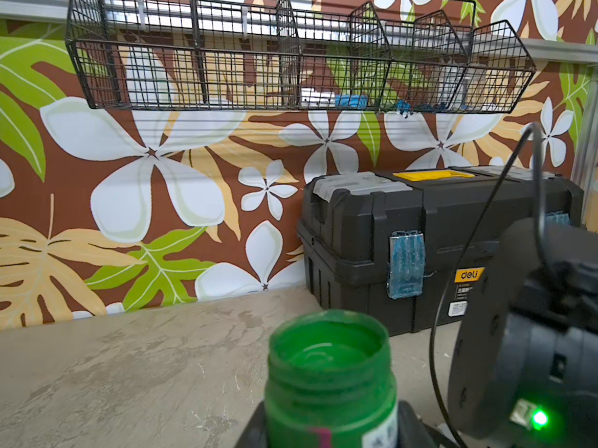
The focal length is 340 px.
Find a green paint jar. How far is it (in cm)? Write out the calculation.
Location: (332, 396)
Edge pixels: (267, 419), (396, 407)
Size in pixels = sqrt((396 - 267)**2 + (419 - 407)**2) = 130 px
Physical size ~ 2.8 cm
Depth = focal length * physical size / size in pixels = 340 * 2.8 / 130 = 7.3 cm
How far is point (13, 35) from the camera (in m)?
0.426
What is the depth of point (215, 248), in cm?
58.0
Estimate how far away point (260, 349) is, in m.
0.439
